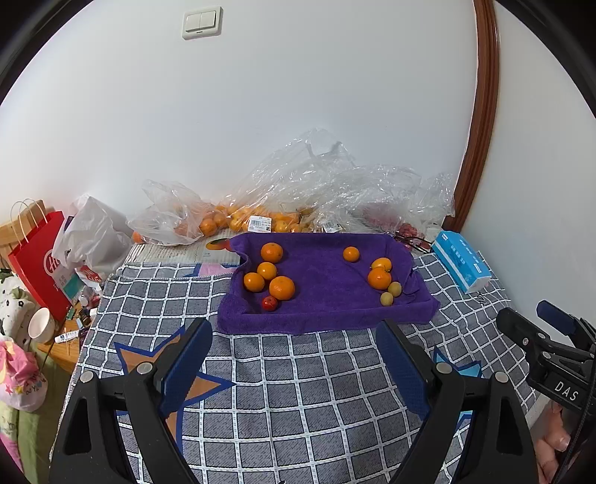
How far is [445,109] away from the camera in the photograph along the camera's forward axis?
448 millimetres

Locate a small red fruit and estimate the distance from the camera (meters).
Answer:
(269, 303), 0.347 meters

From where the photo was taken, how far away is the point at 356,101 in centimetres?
44.3

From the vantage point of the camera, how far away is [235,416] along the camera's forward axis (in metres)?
0.22

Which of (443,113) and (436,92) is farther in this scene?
(443,113)

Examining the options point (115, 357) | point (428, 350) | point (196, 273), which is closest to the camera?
point (115, 357)

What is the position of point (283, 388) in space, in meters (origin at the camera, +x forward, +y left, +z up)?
(0.260, 0.014, -0.166)

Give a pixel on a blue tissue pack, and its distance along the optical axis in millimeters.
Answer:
(462, 266), 408 millimeters

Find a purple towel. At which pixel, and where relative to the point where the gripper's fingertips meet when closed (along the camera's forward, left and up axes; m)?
(320, 294), offset (0.261, -0.047, -0.027)

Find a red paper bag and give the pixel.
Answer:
(41, 261)

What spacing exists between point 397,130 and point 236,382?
0.66 metres

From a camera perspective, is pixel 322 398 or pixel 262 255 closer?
pixel 322 398

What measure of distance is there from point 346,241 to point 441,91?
53.5 cm

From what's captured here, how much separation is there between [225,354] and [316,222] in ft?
1.11

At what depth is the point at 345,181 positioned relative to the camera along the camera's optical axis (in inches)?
18.52

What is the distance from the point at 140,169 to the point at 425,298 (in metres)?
0.72

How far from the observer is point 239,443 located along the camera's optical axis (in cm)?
19.4

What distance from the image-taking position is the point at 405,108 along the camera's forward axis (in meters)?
0.45

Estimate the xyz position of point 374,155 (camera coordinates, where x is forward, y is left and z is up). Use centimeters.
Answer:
(53.9, -21.5, 27.5)

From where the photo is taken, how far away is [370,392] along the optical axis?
261 mm

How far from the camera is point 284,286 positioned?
14.35 inches
